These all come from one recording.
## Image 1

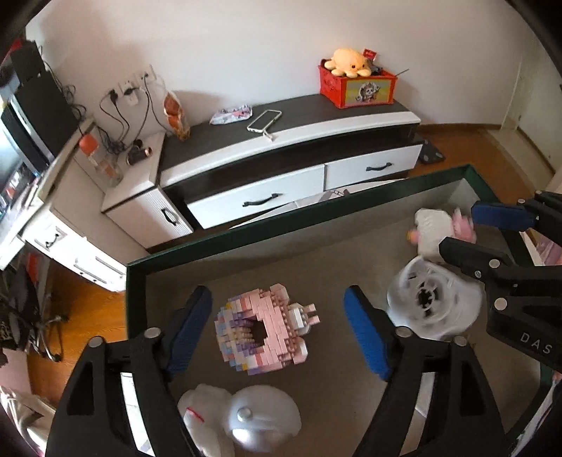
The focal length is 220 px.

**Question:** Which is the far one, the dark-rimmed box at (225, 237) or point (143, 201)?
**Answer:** point (143, 201)

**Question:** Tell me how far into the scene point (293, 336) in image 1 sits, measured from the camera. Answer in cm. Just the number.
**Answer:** 11.2

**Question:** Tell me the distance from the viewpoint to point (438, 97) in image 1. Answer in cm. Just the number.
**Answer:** 101.1

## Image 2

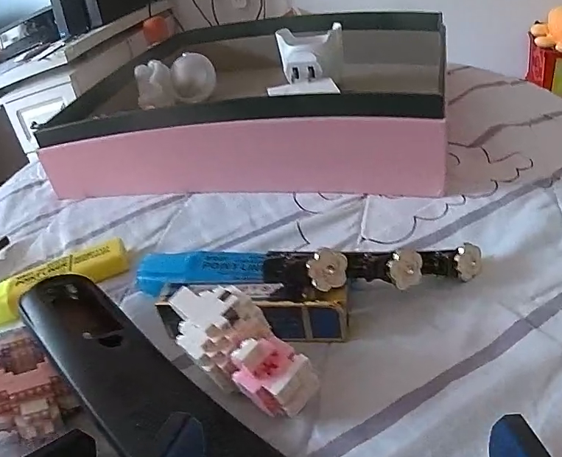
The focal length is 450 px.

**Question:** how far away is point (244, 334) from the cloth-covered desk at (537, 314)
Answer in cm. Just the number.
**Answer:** 11.6

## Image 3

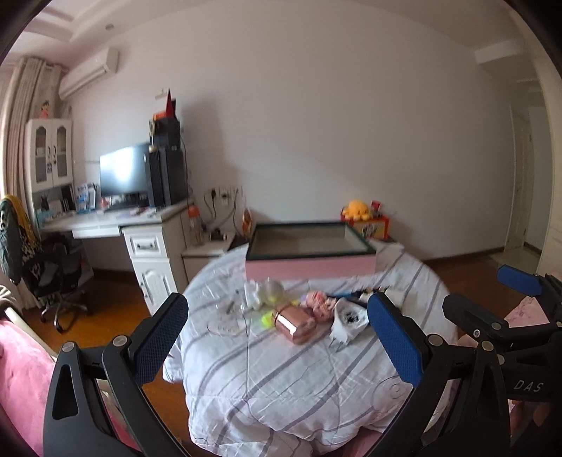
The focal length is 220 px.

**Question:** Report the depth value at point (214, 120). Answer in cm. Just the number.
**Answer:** 137.8

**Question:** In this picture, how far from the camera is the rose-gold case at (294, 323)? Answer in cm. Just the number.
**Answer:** 27.5

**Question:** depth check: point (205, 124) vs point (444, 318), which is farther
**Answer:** point (205, 124)

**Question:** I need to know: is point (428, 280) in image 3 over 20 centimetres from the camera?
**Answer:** Yes

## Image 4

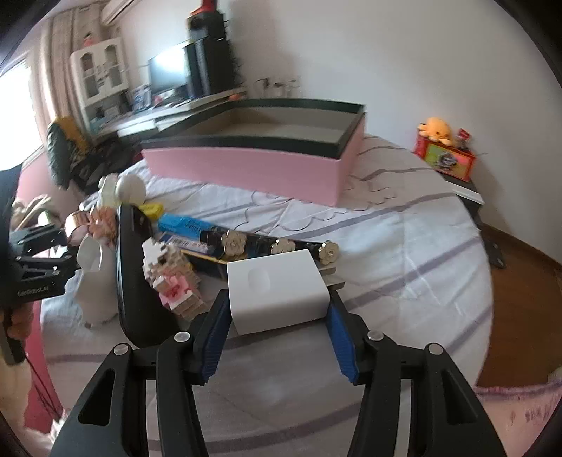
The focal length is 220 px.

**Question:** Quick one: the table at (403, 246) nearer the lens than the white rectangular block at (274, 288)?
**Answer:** No

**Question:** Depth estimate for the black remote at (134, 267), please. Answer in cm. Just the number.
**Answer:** 10.8

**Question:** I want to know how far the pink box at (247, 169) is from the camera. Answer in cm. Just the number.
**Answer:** 20.4

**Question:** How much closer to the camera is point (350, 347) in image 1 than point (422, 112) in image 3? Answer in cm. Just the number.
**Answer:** 121.9

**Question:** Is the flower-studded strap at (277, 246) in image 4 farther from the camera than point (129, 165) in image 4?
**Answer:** No

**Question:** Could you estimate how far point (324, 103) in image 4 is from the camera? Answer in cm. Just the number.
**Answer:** 31.8

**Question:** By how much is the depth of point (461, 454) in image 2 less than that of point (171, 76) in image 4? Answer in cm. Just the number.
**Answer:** 98.3

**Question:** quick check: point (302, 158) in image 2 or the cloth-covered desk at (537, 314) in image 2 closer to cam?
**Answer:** cloth-covered desk at (537, 314) in image 2

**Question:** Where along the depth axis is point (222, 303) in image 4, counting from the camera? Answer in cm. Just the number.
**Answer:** 9.6

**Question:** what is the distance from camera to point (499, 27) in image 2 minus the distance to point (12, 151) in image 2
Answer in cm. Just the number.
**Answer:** -85.8

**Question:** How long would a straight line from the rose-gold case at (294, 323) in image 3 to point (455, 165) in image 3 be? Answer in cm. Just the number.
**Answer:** 220.4

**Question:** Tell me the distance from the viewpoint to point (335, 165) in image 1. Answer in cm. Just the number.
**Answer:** 85.4

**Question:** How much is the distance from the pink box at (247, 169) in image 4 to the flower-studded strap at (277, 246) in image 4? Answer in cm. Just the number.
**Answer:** 10.6

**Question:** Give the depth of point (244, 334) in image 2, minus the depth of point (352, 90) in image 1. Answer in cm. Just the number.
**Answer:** -60.1

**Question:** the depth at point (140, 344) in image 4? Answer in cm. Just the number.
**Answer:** 7.8

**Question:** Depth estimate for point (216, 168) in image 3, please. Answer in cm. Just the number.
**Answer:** 148.4

